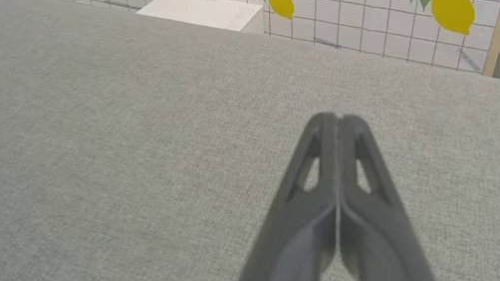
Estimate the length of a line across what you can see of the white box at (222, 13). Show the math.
True size ~ 23.1 cm
Endpoints: (152, 1), (262, 20)
Size in pixels = sqrt((262 - 152)**2 + (20 - 1)**2) = 112 px
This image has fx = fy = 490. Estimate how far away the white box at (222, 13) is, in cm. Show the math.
Distance from the camera = focal length * true size / size in pixels = 490 * 23.1 / 112 = 101.1 cm
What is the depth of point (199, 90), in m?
0.374
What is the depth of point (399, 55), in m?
0.966
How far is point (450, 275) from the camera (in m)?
0.251
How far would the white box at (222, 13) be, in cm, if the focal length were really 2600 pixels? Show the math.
Distance from the camera = focal length * true size / size in pixels = 2600 * 23.1 / 112 = 536.3 cm
